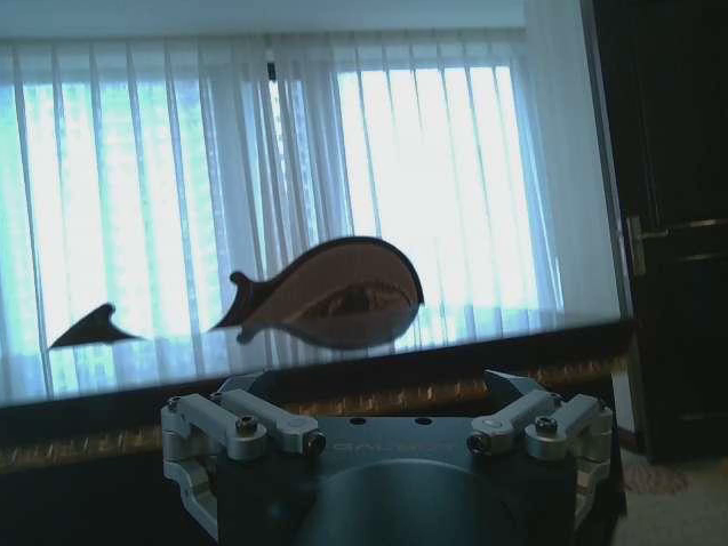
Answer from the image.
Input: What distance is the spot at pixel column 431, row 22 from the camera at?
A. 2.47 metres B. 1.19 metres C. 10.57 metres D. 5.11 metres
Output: A. 2.47 metres
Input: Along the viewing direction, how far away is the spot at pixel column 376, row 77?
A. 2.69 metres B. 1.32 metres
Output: A. 2.69 metres
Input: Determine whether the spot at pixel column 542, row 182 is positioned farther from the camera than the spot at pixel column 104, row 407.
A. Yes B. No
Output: A. Yes
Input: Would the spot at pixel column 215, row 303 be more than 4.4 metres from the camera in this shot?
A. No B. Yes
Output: A. No
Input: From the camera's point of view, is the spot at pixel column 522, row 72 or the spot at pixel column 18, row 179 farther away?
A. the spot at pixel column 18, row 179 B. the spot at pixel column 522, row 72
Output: B. the spot at pixel column 522, row 72
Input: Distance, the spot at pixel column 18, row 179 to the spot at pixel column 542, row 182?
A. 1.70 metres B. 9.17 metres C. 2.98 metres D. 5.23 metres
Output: C. 2.98 metres
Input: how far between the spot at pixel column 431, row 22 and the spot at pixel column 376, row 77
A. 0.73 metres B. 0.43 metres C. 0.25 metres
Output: B. 0.43 metres
